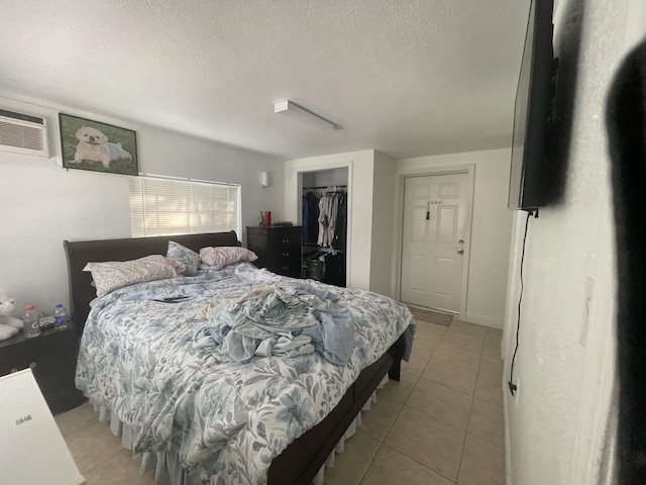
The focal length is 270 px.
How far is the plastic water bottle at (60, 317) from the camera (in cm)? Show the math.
Edge pixels: (61, 303), (61, 328)
Real span ≈ 18.5 cm
Span in the image = 328 − 303 = 25 px
Depth = focal length × real span / span in the image = 270 × 18.5 / 25 = 199.8 cm
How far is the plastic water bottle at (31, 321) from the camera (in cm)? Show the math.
Edge pixels: (29, 304), (32, 337)
Real span ≈ 22.0 cm
Span in the image = √((32 − 29)² + (337 − 304)²) = 33 px
Depth = focal length × real span / span in the image = 270 × 22.0 / 33 = 180.0 cm
